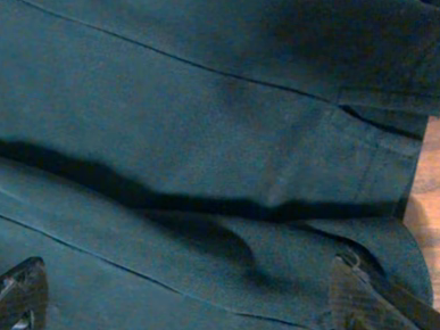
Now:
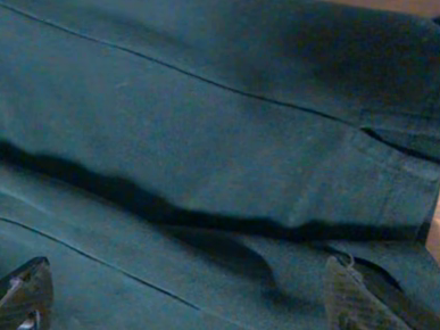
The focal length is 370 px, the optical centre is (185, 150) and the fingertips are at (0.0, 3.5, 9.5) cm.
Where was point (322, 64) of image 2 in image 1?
[301, 41]
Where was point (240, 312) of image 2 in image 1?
[221, 294]
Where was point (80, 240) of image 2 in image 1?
[57, 228]
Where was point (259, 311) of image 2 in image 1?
[240, 292]
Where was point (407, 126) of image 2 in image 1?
[385, 103]
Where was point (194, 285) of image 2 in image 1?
[175, 269]
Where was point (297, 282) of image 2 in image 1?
[277, 262]
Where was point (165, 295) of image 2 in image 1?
[145, 280]
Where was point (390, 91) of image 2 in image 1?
[368, 67]
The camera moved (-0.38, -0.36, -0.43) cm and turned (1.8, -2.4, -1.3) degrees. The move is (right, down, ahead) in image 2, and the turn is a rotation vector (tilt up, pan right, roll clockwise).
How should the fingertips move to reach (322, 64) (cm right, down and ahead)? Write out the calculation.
Match in image 1: (301, 41)
Lens distortion: small
Corrected for the turn = (301, 41) rotated by (-1.8, 2.4, 1.3) degrees = (320, 55)
Shift in y = 55 - 64 = -9 px, too small to triangulate
Depth ~ 18.2 cm
Right of the camera = (x - centre x) * depth / focal length = (322 - 185) * 18.2 / 370 = 6.7 cm
Down from the camera = (y - centre y) * depth / focal length = (64 - 150) * 18.2 / 370 = -4.2 cm
Offset = (right, down, depth) - fingertips = (6.7, -4.2, 18.2) - (0.0, 3.5, 9.5) = (6.7, -7.7, 8.7) cm
Between the fingers? no
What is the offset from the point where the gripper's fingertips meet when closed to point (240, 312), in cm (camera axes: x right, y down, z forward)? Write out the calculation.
Match in image 1: (221, 294)
Lens distortion: small
Corrected for the turn = (221, 294) rotated by (-1.8, 2.4, 1.3) degrees = (234, 309)
Shift in x = 234 - 240 = -6 px, too small to triangulate
Depth ~ 17.3 cm
Right of the camera = (x - centre x) * depth / focal length = (240 - 185) * 17.3 / 370 = 2.6 cm
Down from the camera = (y - centre y) * depth / focal length = (312 - 150) * 17.3 / 370 = 7.6 cm
Offset = (right, down, depth) - fingertips = (2.6, 7.6, 17.3) - (0.0, 3.5, 9.5) = (2.6, 4.1, 7.8) cm
Between the fingers? no
